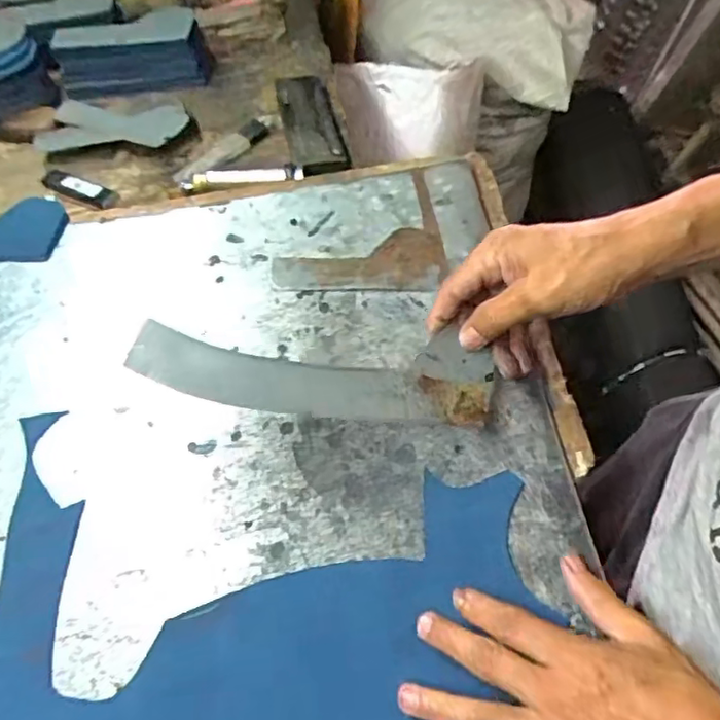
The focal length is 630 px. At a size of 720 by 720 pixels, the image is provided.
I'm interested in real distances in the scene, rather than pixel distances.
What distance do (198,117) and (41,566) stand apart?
467 millimetres

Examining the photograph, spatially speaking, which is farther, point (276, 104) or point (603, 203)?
point (603, 203)

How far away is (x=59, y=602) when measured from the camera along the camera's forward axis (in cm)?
39.1

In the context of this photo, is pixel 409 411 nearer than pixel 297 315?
Yes

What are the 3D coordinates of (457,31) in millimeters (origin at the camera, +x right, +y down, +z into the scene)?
(165, -556, 1071)

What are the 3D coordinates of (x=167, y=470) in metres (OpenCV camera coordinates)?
(-0.134, 0.077, 0.440)

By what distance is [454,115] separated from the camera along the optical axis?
98.2cm

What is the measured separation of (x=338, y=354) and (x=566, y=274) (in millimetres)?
181

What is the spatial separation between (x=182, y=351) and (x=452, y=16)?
37.26 inches

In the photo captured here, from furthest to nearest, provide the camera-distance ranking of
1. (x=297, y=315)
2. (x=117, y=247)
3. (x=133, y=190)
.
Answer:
(x=133, y=190)
(x=117, y=247)
(x=297, y=315)

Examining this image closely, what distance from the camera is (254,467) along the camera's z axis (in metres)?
0.44

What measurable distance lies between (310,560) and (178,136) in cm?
45.3

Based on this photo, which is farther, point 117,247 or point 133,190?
point 133,190

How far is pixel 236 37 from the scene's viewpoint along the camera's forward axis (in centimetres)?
79.8

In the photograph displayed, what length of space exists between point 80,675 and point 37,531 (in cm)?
9.8

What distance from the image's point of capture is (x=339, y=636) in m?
0.38

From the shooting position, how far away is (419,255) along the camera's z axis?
0.52 m

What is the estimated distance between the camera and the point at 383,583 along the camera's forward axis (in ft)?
1.29

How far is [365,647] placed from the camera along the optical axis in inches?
14.81

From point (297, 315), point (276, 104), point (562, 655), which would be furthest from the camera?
point (276, 104)

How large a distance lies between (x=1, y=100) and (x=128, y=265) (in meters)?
0.27

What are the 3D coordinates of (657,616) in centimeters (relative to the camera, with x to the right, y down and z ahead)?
(19.6, 16.9, 41.6)

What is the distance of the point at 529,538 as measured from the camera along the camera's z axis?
15.82 inches
